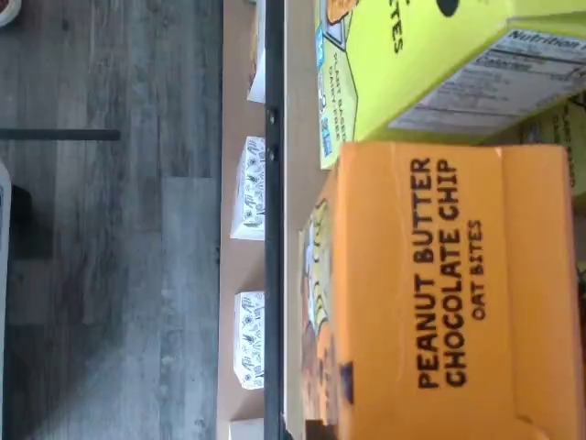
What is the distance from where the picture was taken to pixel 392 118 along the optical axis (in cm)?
19.3

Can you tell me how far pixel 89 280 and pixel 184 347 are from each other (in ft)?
0.640

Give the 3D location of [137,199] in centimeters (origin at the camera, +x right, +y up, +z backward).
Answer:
(-28.4, 5.4, -96.4)

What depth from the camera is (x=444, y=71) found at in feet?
0.513

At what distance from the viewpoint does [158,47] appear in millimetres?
1010

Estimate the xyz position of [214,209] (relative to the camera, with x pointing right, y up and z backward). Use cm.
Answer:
(-15.5, 3.7, -99.1)

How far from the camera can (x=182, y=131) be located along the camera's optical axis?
39.29 inches

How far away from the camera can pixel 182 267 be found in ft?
3.162

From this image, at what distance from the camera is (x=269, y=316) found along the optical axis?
0.292m

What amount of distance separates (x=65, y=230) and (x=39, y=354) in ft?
0.669

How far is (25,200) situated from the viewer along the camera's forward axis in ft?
2.913

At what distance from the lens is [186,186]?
3.234 ft

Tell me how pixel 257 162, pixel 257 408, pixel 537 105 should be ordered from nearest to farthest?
1. pixel 537 105
2. pixel 257 162
3. pixel 257 408

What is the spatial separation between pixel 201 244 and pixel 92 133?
26.8 centimetres

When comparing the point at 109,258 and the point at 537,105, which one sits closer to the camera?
the point at 537,105

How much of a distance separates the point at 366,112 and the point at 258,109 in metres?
0.767

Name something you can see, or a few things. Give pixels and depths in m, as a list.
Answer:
- shelf board (298, 110): 0.273 m

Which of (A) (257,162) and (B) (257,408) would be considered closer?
(A) (257,162)
